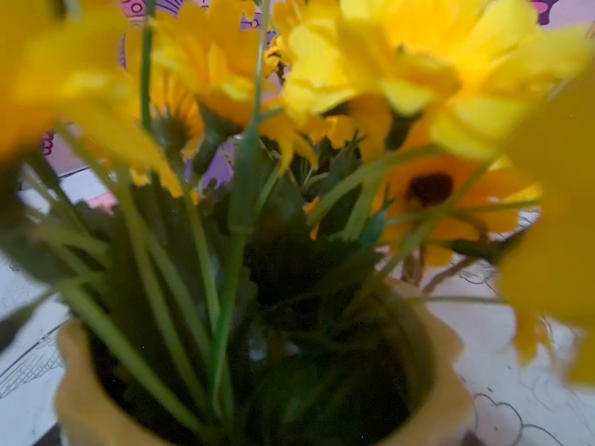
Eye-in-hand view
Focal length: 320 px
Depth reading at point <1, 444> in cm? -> 13.5
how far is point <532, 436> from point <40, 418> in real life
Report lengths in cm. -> 23.8
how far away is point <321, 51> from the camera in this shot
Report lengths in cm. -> 7.3
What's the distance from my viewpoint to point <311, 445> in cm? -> 7.1
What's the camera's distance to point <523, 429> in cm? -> 16.0
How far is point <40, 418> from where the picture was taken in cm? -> 14.4
